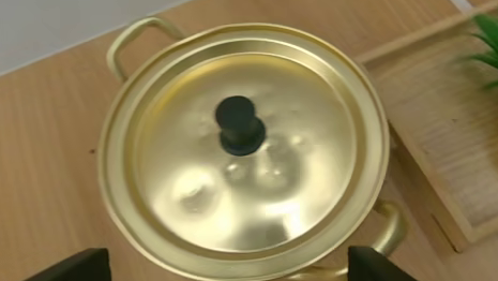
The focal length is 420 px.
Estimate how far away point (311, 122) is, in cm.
24.6
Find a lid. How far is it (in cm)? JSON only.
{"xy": [244, 156], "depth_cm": 23.5}
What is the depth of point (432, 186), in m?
0.274
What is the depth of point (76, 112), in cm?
35.2
